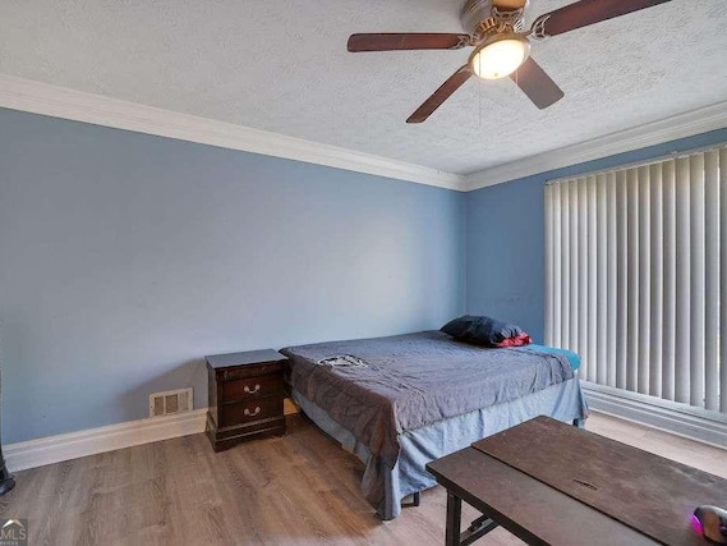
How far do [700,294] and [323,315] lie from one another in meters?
2.95

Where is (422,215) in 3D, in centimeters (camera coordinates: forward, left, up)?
(394, -68, 67)

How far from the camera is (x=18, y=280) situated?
6.72ft

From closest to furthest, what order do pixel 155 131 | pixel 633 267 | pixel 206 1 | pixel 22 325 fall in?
1. pixel 206 1
2. pixel 22 325
3. pixel 155 131
4. pixel 633 267

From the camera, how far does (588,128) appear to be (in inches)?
111

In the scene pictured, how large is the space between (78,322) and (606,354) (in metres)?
4.17

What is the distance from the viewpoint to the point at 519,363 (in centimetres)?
242

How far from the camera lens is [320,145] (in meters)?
3.08

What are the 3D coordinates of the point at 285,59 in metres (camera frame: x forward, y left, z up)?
(1.85, 0.43, 1.18)

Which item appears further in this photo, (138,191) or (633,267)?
(633,267)

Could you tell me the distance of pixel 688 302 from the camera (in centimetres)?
259

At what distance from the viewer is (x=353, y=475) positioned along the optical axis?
6.72 ft

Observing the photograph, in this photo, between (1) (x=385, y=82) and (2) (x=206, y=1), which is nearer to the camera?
(2) (x=206, y=1)

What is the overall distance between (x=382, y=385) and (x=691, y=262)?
2523mm

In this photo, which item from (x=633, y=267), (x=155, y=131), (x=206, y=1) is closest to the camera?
(x=206, y=1)

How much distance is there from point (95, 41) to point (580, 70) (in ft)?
8.75

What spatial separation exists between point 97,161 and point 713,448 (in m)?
4.77

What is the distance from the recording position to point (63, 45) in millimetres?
1713

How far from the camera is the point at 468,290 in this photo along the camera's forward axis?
170 inches

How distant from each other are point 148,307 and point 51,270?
0.60 meters

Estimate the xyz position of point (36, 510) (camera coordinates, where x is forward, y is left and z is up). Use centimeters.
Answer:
(167, 167, -121)

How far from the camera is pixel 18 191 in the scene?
205 centimetres

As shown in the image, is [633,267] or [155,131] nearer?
[155,131]
